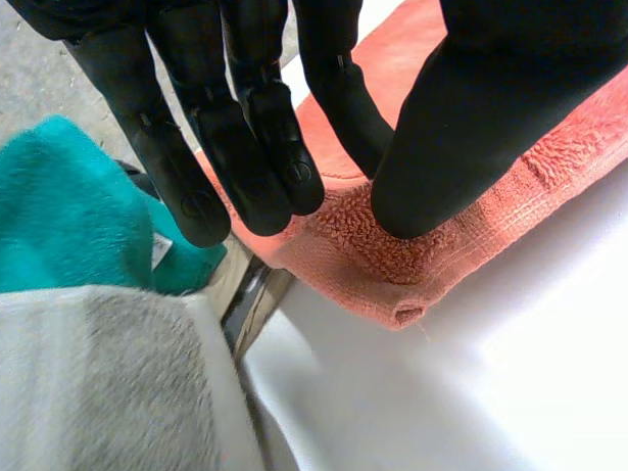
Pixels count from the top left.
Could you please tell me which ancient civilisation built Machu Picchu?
The Inca
Check if the surface at (31, 428) is closer to camera than the teal cloth near (57, 215). Answer yes or no.
yes
What's the range from the camera to the surface at (28, 461), in millimetres?
135 mm
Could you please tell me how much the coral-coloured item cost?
Sorry, the photo can't show that.
How much is the distance from the surface at (28, 461) to the teal cloth near (57, 215), in millimetres?
118 mm
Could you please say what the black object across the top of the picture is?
A robotic hand
Need the farther of the surface at (61, 198) and the surface at (364, 448) from the camera.
the surface at (61, 198)
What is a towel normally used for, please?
Drying things
